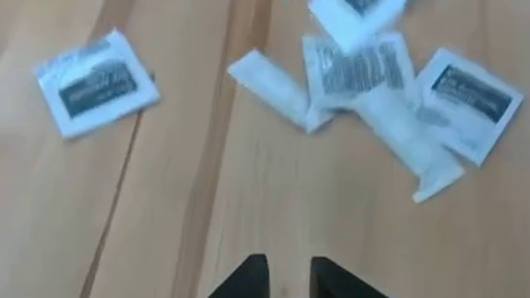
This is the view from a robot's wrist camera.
- If this image were projected onto a thin translucent screen, which side of the white printed paper packet at (98, 86) would the small white printed packet at (254, 71) seem to be on, left or right, to someone standing behind the screen?
= left
- Were the wrist camera rolled upside down about its lens axis, would the white printed paper packet at (98, 86) show up to the left or right of the small white printed packet at (254, 71)?
= right
